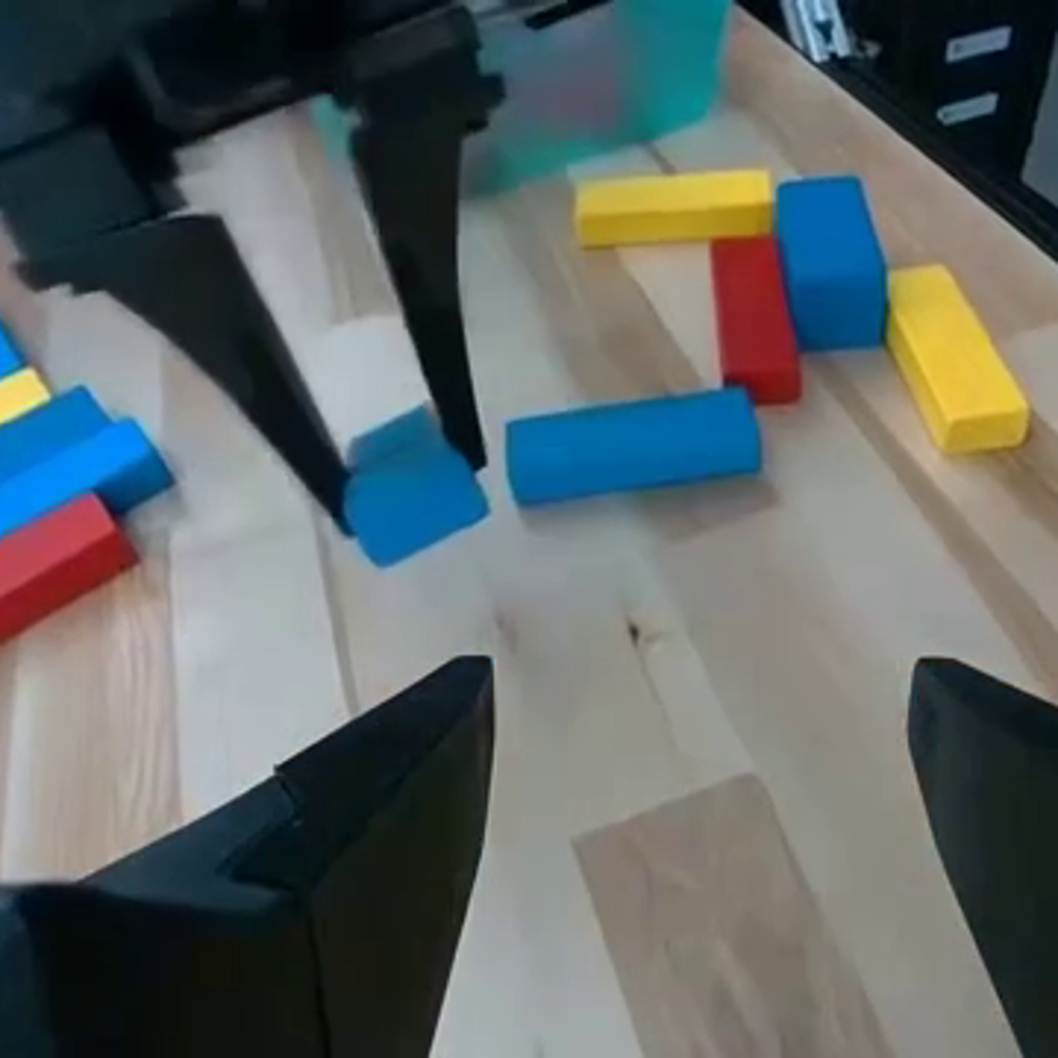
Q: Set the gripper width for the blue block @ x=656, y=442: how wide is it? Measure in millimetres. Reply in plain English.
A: I'd say 26 millimetres.
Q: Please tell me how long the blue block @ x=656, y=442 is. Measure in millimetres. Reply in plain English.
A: I'd put the blue block @ x=656, y=442 at 74 millimetres.
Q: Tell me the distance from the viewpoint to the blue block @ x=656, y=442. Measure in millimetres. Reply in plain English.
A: Somewhere near 280 millimetres.
